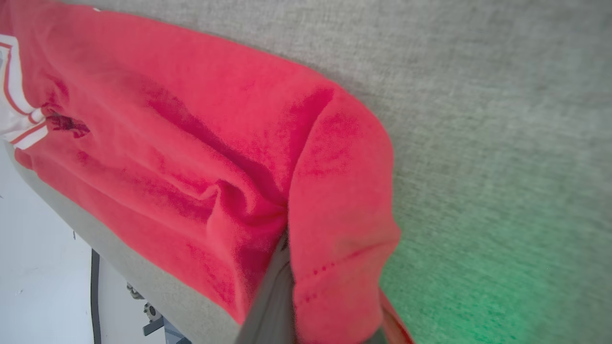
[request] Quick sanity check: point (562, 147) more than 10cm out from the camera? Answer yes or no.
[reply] no
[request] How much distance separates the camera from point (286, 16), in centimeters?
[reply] 9.0cm
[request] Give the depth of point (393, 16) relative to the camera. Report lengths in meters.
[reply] 0.076m
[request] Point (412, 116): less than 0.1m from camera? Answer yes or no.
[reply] yes
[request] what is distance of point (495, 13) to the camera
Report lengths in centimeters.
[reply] 6.5cm
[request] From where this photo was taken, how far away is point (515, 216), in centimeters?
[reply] 6.8cm
